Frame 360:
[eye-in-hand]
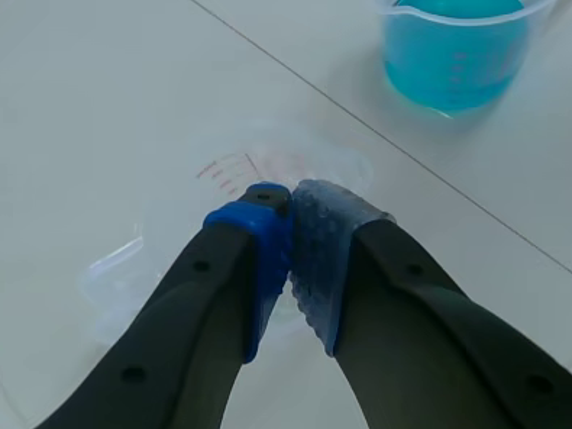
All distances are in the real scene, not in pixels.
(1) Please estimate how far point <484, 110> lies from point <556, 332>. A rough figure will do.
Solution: Roughly 5 inches.
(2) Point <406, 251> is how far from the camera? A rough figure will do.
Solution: Roughly 4 inches.
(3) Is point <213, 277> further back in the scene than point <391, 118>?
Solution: No.
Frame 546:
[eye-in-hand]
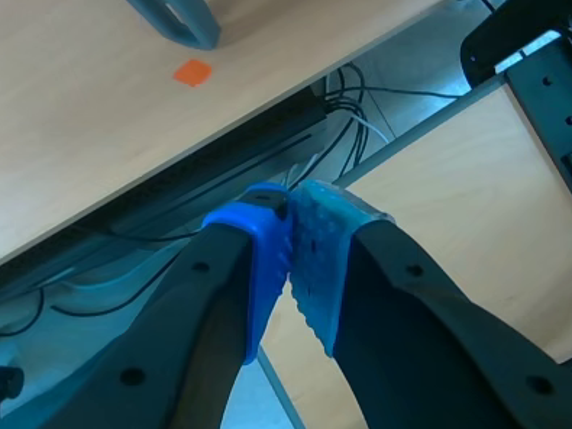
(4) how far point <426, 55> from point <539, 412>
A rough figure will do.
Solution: Roughly 40 inches.
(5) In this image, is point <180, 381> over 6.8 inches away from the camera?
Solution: No.
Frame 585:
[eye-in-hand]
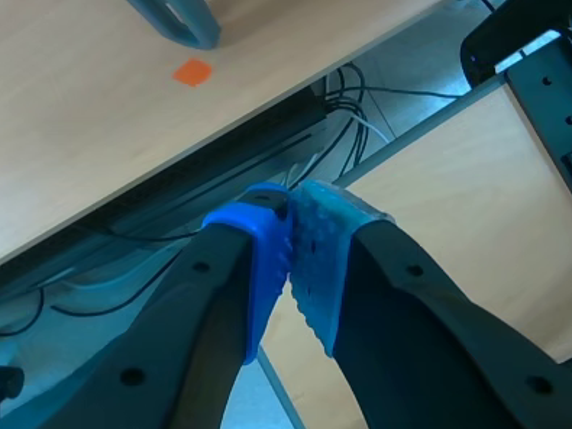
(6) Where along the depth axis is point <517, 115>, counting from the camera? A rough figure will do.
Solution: Roughly 16 inches.
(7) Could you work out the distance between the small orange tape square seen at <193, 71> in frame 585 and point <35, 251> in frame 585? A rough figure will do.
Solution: Roughly 13 inches.
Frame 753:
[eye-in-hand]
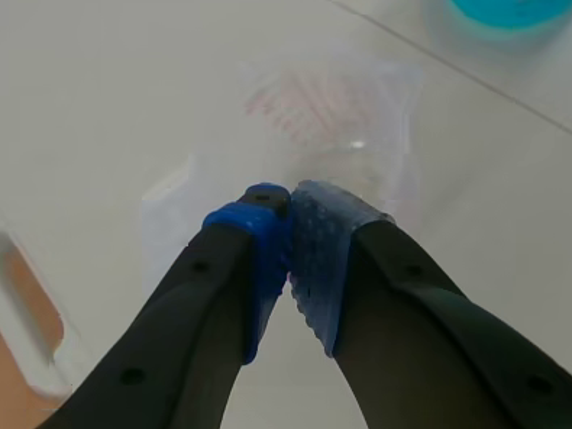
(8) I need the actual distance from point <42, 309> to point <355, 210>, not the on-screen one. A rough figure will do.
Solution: Roughly 11 inches.
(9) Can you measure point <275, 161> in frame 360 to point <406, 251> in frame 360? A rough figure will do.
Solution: Roughly 9 inches.
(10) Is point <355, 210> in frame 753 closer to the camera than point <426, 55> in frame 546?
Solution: Yes.
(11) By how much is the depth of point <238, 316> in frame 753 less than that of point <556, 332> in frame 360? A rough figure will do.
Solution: 7 inches.
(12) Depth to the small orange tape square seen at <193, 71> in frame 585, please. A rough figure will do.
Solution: Roughly 17 inches.
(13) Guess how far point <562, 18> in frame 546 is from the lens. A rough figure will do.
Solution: Roughly 15 inches.
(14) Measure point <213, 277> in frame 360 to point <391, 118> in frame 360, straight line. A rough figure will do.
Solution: Roughly 10 inches.
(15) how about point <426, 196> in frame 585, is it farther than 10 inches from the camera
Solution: Yes.
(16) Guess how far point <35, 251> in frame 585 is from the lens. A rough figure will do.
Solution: Roughly 24 inches.
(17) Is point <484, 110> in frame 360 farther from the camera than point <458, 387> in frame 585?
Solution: Yes.
